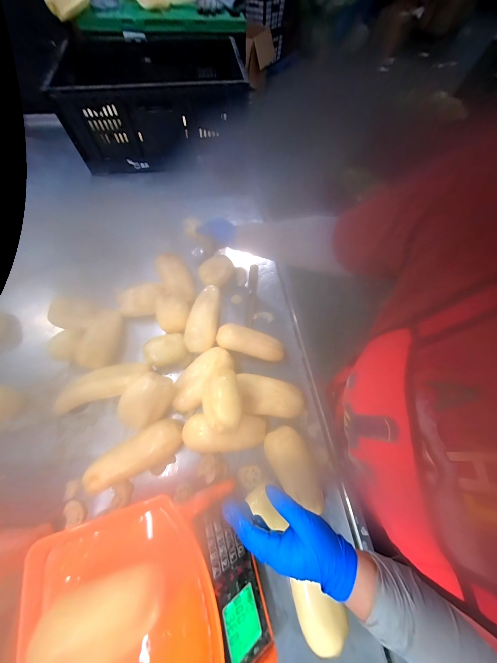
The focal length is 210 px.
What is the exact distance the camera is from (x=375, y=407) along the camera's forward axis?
23.3 cm

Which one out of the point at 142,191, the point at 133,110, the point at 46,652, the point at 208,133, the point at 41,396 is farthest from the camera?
the point at 142,191

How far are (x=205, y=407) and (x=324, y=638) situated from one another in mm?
360

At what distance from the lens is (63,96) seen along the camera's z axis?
559 millimetres

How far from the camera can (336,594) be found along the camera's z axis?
23.5 centimetres

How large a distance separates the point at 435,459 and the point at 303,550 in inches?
7.31

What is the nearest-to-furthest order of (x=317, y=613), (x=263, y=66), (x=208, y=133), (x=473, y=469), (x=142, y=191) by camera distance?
(x=473, y=469) < (x=317, y=613) < (x=208, y=133) < (x=142, y=191) < (x=263, y=66)

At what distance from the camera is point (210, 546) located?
332 mm

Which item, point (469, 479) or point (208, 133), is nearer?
point (469, 479)

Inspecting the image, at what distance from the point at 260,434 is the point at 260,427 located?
0.039 feet

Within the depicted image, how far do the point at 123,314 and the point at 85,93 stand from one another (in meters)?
0.592

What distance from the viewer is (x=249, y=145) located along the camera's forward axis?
810 mm

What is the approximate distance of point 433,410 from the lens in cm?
18.6

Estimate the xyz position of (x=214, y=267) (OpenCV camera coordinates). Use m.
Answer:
(-0.096, -0.183, 0.608)

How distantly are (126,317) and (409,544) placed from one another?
630 millimetres

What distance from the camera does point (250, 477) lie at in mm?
422

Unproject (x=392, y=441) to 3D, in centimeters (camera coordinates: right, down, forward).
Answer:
(14.5, 11.2, 21.4)

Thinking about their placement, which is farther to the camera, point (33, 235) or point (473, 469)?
point (33, 235)

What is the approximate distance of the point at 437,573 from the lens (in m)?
0.173

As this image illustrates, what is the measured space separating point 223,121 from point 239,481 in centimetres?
100.7

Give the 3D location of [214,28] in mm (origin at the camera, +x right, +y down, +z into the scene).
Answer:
(-99, -886, 618)

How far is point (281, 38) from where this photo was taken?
1.341 meters

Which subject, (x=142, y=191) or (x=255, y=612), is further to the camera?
(x=142, y=191)
